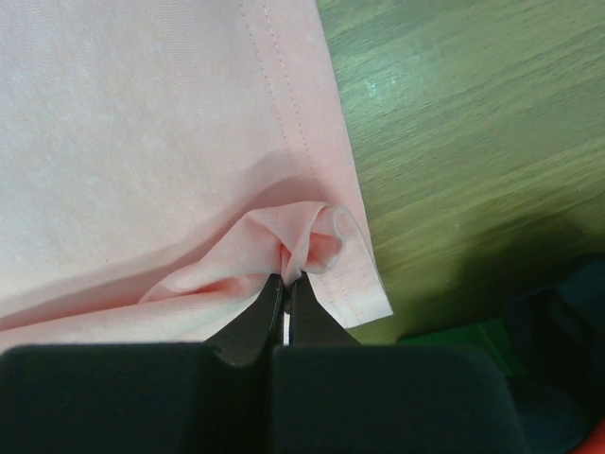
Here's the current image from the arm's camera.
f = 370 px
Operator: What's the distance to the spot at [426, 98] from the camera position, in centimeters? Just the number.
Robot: 14.4
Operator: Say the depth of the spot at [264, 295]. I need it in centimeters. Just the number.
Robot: 11.5
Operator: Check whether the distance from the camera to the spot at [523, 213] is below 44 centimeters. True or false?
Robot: true
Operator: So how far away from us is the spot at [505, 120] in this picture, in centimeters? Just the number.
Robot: 15.5
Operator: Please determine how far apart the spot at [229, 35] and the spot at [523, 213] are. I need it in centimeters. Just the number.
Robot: 16.3
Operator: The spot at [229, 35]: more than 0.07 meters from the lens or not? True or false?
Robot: true
